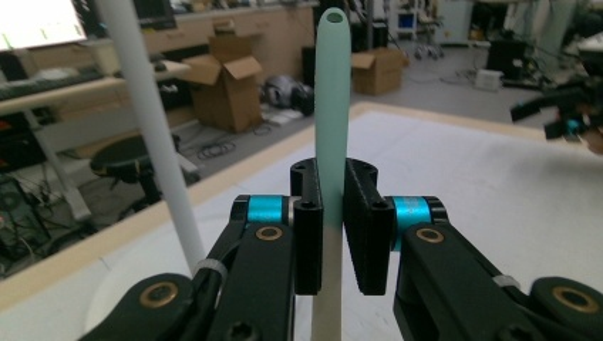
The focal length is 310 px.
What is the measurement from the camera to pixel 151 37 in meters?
2.286

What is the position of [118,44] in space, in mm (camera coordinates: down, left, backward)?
(-82, 119, -199)

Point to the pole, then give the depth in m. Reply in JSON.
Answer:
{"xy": [152, 134], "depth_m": 0.228}

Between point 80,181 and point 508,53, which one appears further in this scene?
point 508,53

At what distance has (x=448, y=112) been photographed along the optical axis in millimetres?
2454

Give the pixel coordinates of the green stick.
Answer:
(330, 100)

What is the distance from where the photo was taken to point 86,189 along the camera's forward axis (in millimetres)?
1844

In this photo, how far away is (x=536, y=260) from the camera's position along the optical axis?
1.019 ft

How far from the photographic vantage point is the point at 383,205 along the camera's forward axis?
7.7cm

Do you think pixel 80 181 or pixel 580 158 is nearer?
pixel 580 158

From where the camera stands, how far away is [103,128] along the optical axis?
1.714 meters

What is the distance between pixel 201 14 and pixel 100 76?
1.427 m

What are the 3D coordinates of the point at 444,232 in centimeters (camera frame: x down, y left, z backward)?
(1.4, -3.3, -7.1)

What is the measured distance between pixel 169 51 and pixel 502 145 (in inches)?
98.47

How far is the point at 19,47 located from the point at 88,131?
18.99 inches

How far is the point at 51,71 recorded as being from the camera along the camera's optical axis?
1.489m

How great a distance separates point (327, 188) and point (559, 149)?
1.963 ft

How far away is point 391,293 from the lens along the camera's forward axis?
289 millimetres
